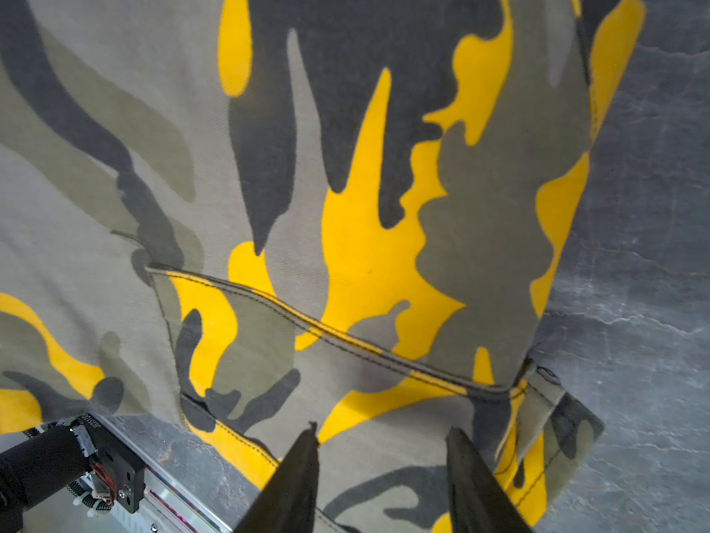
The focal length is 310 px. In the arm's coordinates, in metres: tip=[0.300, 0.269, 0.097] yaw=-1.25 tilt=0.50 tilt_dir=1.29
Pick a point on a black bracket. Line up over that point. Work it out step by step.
Black bracket: pixel (119, 459)
Going straight down, the gripper lands at: (440, 336)
Gap right in the picture ≈ -0.345 m
Gap up in the picture ≈ -0.187 m
Picture right, in the arm's axes = (cos(yaw), sin(yaw)) = (cos(-1.25), sin(-1.25)) = (0.315, -0.949)
Picture up, in the arm's axes = (-sin(yaw), cos(yaw)) = (0.949, 0.315)
Move = gap right * picture right + gap up * picture up = -0.345 * (0.315, -0.949) + (-0.187) * (0.949, 0.315) = (-0.286, 0.268) m
Target = tip + move = (0.300, 0.269) + (-0.286, 0.268) = (0.014, 0.537) m
Length of the move = sqrt((-0.286)^2 + 0.268^2) = 0.392 m
Lined up before the move (within 0.02 m)? 0.392 >= 0.02, so no
